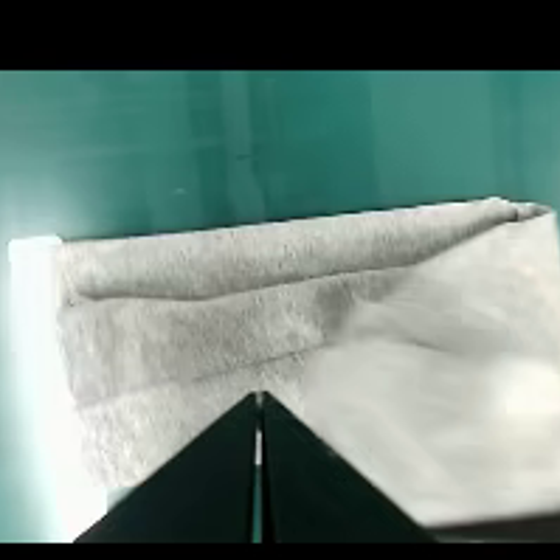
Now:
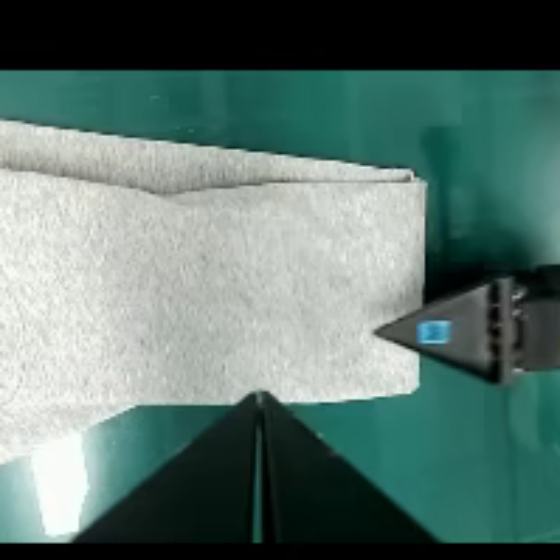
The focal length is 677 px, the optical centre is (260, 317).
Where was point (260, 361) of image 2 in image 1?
hidden
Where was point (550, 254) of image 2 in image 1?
out of view
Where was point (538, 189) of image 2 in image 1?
out of view
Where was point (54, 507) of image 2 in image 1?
out of view
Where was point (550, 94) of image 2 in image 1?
out of view
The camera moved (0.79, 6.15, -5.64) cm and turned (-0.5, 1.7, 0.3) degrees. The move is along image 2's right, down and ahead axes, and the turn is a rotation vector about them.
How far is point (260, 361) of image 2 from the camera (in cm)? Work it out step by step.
Match in image 1: hidden, so can't triangulate
Estimated depth ≈ 38.2 cm
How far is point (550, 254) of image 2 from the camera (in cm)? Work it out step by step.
Match in image 1: out of view, so can't triangulate
Estimated depth ≈ 42.9 cm
